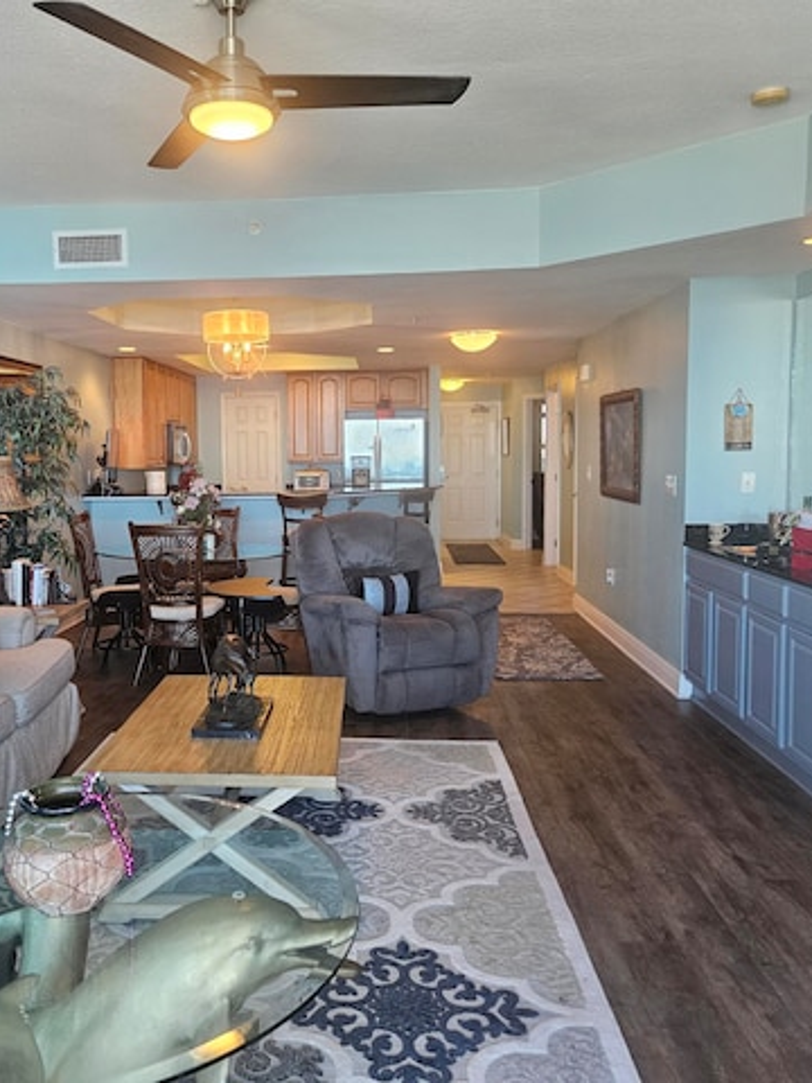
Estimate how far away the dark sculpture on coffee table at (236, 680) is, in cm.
311.5
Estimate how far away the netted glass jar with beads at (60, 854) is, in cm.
137.3
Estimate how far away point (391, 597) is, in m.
4.95
